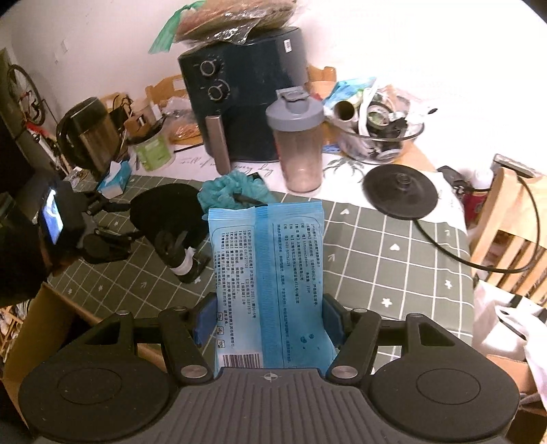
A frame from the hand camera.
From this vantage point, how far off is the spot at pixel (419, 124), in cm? 38.5 centimetres
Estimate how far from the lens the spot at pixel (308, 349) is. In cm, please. 12.4 centimetres
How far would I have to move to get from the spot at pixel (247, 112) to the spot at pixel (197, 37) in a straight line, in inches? 6.8 inches
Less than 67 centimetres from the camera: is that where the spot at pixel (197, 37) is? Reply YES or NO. YES
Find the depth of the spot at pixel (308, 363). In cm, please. 12.4 centimetres
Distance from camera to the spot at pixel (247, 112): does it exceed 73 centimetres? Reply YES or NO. NO
